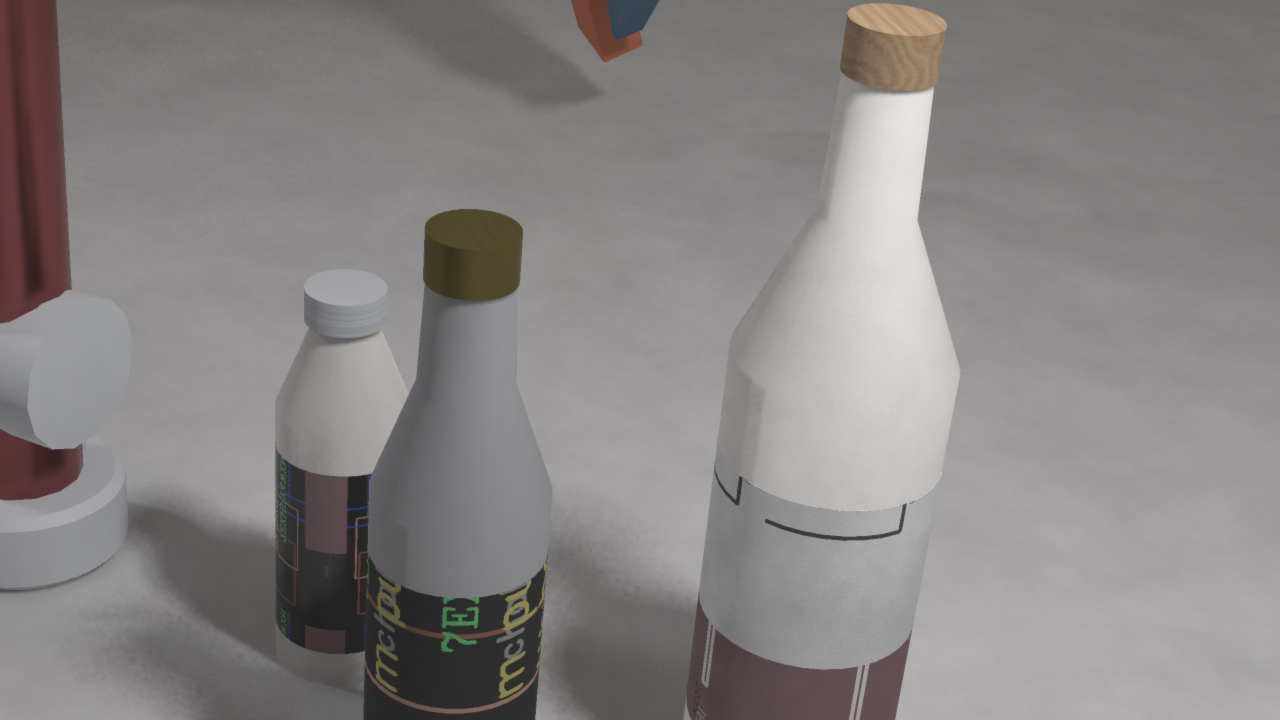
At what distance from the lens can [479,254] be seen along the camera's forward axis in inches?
22.54

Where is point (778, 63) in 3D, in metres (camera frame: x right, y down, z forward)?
(0.104, -0.223, 1.443)

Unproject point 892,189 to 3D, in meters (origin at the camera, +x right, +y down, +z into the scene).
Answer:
(0.077, -0.052, 0.586)

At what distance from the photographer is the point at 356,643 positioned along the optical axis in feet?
2.438

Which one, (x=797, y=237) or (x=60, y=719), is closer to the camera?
(x=797, y=237)

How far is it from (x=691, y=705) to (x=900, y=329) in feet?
0.565

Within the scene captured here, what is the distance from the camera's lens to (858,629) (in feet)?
2.095

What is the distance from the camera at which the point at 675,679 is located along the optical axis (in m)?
0.772

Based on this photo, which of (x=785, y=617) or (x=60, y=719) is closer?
(x=785, y=617)

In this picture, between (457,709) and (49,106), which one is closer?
(457,709)

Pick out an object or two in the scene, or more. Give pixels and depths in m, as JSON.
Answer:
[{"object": "bottle", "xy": [460, 500], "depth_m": 0.600}]

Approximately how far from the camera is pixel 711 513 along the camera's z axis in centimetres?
65.4

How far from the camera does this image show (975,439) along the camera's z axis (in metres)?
0.966

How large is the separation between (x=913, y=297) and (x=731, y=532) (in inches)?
4.03

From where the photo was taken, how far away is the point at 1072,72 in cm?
148.4

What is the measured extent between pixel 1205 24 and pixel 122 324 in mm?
1125

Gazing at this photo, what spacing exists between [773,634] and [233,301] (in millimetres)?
484

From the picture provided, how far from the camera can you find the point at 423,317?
593 mm
